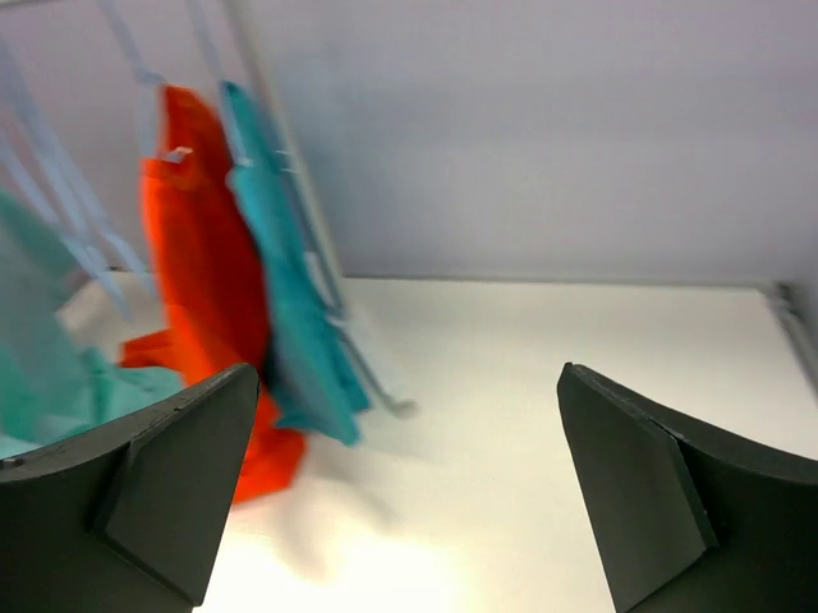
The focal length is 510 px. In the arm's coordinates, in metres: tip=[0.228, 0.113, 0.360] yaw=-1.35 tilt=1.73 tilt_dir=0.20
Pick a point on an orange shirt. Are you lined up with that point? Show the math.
Orange shirt: pixel (202, 249)
Where the gripper would land if lowered straight down: below the picture
Offset right in the picture: about -0.212 m
Offset up in the picture: about 0.296 m
Picture right, in the arm's axes = (cos(yaw), sin(yaw)) = (cos(-1.35), sin(-1.35)) = (0.219, -0.976)
Picture up, in the arm's axes = (-sin(yaw), cos(yaw)) = (0.976, 0.219)
Move = offset right * picture right + offset up * picture up = -0.212 * (0.219, -0.976) + 0.296 * (0.976, 0.219) = (0.242, 0.272) m
Goal = tip + move = (0.228, 0.113) + (0.242, 0.272) = (0.470, 0.385) m
Distance to move = sqrt(0.242^2 + 0.272^2) = 0.364 m
Lined up (within 0.02 m)? 0.364 >= 0.02, so no
